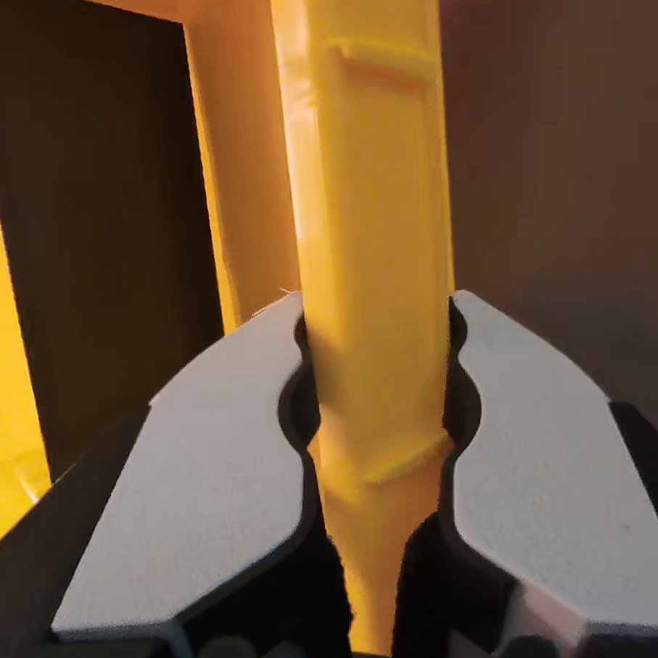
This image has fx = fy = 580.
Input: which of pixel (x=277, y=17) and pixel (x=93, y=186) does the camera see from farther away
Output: pixel (x=93, y=186)
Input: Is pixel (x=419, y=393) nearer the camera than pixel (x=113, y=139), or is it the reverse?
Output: pixel (x=419, y=393)
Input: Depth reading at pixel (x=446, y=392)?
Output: about 10.7 centimetres
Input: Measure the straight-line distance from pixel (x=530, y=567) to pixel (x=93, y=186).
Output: about 19.7 centimetres
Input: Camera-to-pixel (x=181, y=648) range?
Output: about 6.3 centimetres
